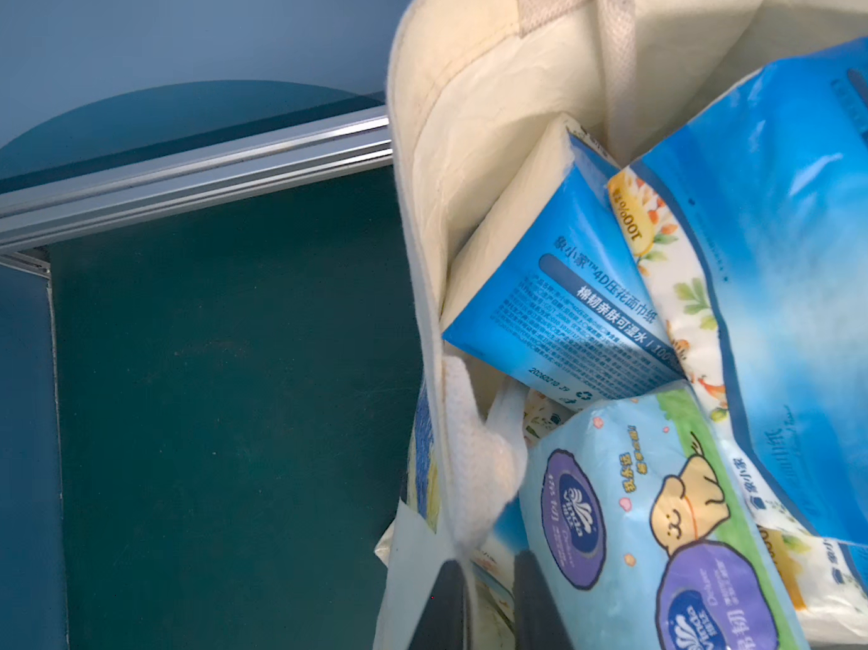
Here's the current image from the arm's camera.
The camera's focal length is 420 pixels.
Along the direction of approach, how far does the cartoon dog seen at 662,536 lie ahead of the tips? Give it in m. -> 0.022 metres.
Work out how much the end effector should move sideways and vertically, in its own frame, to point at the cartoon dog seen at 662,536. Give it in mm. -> Right by 53 millimetres / down by 28 millimetres.
